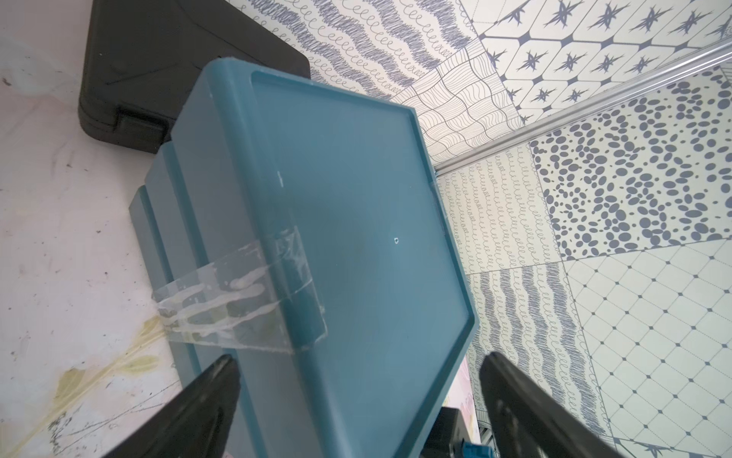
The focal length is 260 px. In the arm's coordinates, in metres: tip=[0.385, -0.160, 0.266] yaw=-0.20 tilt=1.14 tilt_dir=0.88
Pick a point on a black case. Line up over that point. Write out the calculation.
Black case: pixel (153, 42)
Going straight down, the gripper lands at: (319, 367)
Offset right in the image ~ -0.110 m
Offset up in the image ~ 0.253 m
Image right, in the arm's axes = (cos(yaw), sin(yaw)) = (cos(-0.20), sin(-0.20)) = (0.980, -0.199)
Image up, in the arm's axes = (-sin(yaw), cos(yaw)) = (0.199, 0.980)
Move = offset right * image right + offset up * image up = -0.110 * (0.980, -0.199) + 0.253 * (0.199, 0.980) = (-0.057, 0.270) m
Target = tip + move = (0.385, -0.160) + (-0.057, 0.270) = (0.328, 0.110) m
Length of the move = sqrt((-0.057)**2 + 0.270**2) = 0.276 m
Lined up before moving (within 0.02 m)? 0.276 >= 0.02, so no
